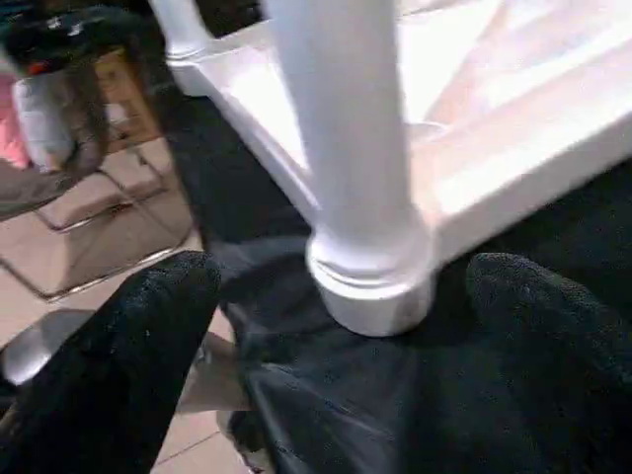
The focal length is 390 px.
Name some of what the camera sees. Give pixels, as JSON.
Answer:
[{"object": "thin metal stand", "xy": [76, 226]}]

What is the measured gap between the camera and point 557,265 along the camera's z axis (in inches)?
7.47

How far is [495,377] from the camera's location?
15.7cm

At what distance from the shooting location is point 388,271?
162 mm
